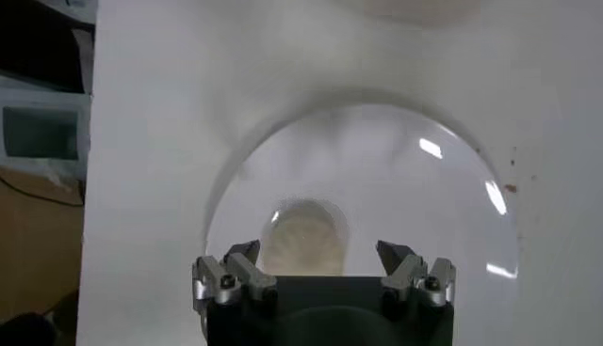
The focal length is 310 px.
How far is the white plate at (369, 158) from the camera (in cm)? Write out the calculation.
True span ≈ 30.8 cm
Edges: (247, 159), (517, 259)
Span in pixels = √((517 − 247)² + (259 − 159)²) = 288 px
Distance from the camera = focal length × true span / span in pixels = 310 × 30.8 / 288 = 33.2 cm
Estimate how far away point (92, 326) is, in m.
0.292
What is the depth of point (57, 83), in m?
0.712
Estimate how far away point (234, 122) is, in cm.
30.9
